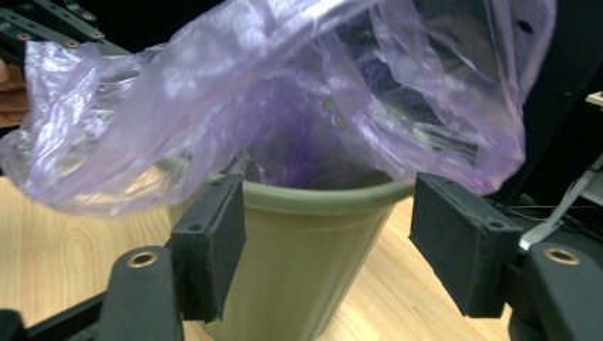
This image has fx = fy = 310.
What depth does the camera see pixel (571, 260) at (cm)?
6 cm
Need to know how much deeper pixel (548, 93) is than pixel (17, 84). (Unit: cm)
114 cm
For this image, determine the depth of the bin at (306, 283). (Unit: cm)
21 cm
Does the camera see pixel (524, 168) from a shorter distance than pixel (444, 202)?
No
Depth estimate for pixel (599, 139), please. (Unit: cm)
140 cm
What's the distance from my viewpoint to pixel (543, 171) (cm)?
152 cm
